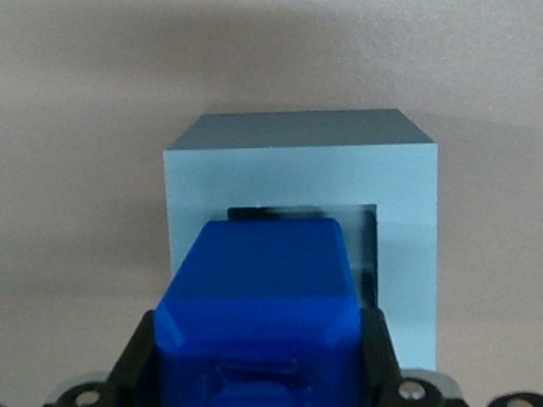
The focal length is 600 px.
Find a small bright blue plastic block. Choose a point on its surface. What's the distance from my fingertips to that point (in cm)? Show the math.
Where the fingertips would meet: pixel (268, 324), depth ≈ 15.5 cm
Small bright blue plastic block: pixel (256, 318), depth ≈ 12.5 cm
Ahead = object depth - fingertip depth = 12.5 - 15.5 = -3.0 cm
Right of the fingertips ≈ -0.1 cm
Down from the fingertips ≈ -1.1 cm
Straight-line distance = sqrt(ahead^2 + right^2 + down^2) = sqrt((-3.0)^2 + (-0.1)^2 + (-1.1)^2) = 3.2 cm
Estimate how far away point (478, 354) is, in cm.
28.3
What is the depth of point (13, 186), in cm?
27.0
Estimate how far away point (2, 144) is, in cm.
26.8
